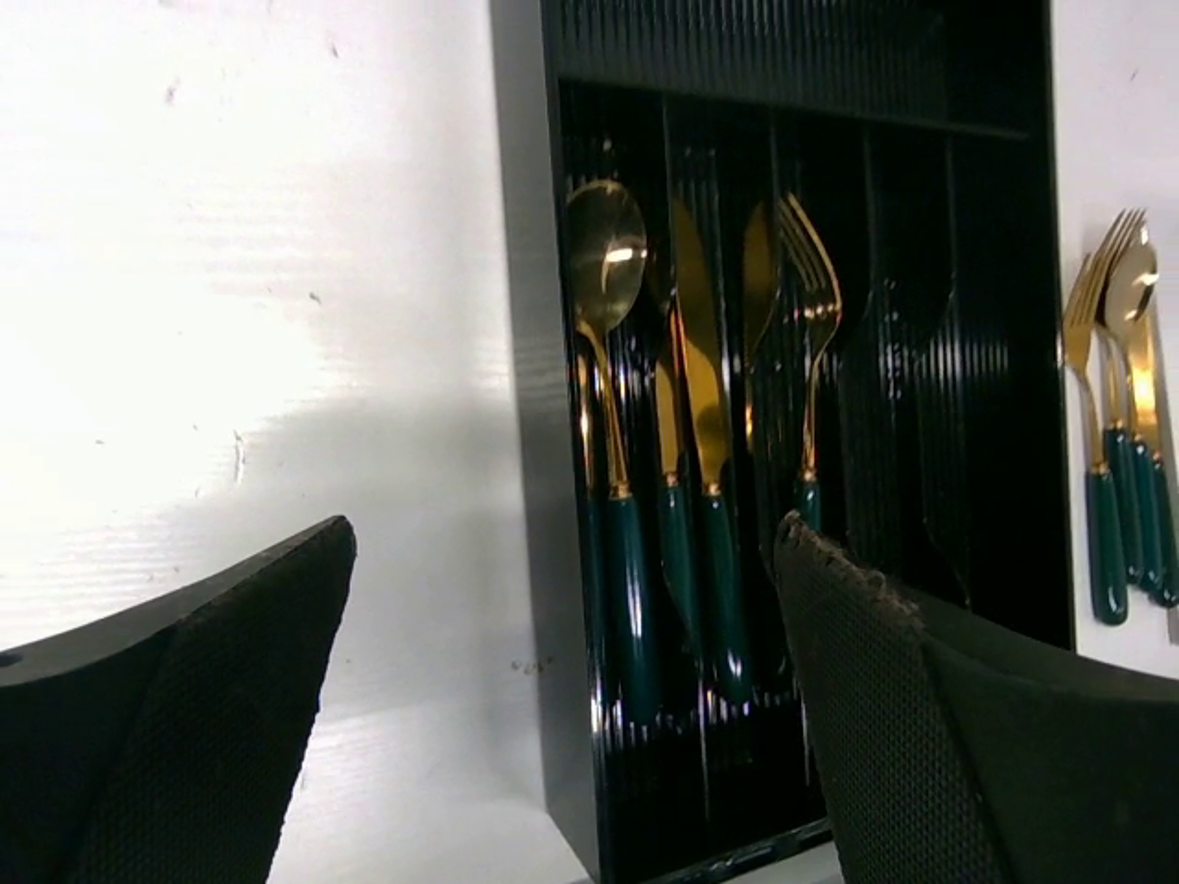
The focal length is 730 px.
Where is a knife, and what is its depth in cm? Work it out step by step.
Pixel: (693, 290)
Edges: (687, 211), (736, 702)
Span in the image = sqrt((736 - 687)**2 + (702 - 211)**2) = 493 px
Physical span ~ 18.4 cm
Depth = focal length * physical span / span in the image = 730 * 18.4 / 493 = 27.2 cm
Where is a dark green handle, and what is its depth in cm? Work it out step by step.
Pixel: (1108, 566)
Edges: (1102, 470), (1110, 625)
Span in the image = sqrt((1110 - 1102)**2 + (625 - 470)**2) = 155 px
Physical span ~ 8.1 cm
Depth = focal length * physical span / span in the image = 730 * 8.1 / 155 = 38.1 cm
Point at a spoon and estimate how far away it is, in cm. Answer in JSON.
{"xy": [608, 231], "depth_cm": 22.7}
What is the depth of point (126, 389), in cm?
20.6
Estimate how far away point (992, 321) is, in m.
0.312
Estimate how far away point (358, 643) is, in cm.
23.1
